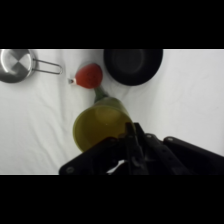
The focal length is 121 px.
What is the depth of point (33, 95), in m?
0.410
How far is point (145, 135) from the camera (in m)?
0.121
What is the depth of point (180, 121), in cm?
49.2
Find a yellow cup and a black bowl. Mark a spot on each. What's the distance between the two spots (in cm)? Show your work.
Yellow cup: at (98, 128), depth ≈ 20.8 cm
Black bowl: at (133, 65), depth ≈ 41.5 cm
Offset across the image ≈ 21.4 cm
Depth offset = 41.5 - 20.8 = 20.7 cm
Straight-line distance = √(offset across the image² + depth offset²) = √(21.4² + 20.7²) = 29.8 cm
